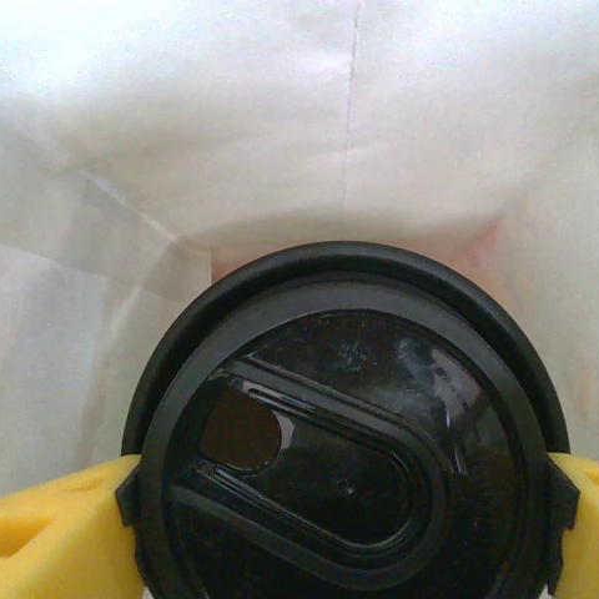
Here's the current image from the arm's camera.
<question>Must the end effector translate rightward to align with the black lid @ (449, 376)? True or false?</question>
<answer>true</answer>
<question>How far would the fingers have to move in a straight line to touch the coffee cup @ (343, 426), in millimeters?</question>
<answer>It's 15 mm.</answer>
